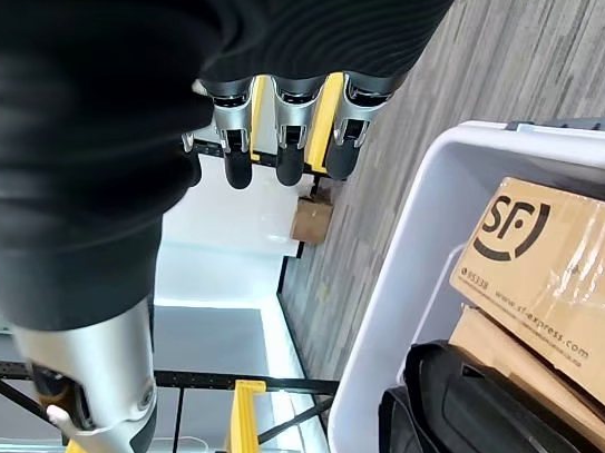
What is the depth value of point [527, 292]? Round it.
34cm
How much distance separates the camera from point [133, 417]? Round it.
7cm
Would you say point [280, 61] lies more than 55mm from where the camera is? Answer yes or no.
yes
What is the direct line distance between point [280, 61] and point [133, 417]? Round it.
9cm
